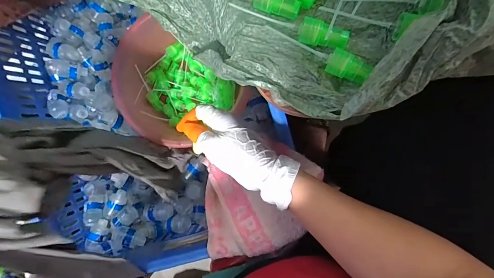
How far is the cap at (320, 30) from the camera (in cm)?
20.6
